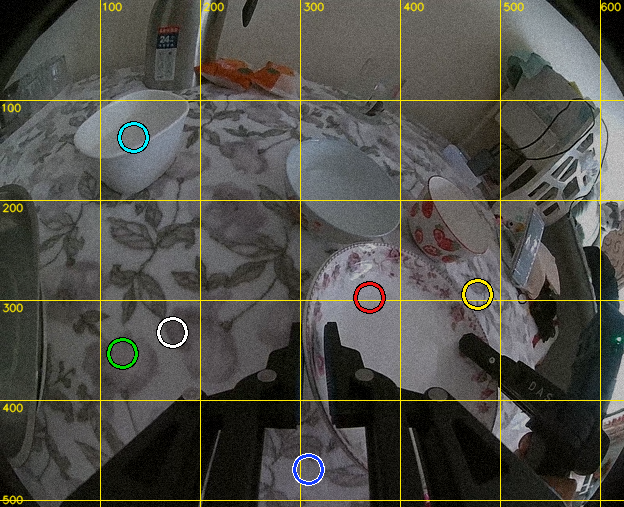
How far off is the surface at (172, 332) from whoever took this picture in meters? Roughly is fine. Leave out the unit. 0.15
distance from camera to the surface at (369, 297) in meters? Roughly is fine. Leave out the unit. 0.17
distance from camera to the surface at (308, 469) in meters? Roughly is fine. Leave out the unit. 0.14
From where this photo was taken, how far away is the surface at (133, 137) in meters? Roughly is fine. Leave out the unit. 0.19
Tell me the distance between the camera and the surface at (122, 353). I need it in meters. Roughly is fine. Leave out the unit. 0.13
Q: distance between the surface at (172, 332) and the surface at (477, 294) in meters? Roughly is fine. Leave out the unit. 0.38
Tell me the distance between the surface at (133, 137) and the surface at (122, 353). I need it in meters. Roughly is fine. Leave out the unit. 0.23
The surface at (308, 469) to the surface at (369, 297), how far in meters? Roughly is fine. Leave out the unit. 0.15
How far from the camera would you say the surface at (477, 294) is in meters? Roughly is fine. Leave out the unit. 0.29
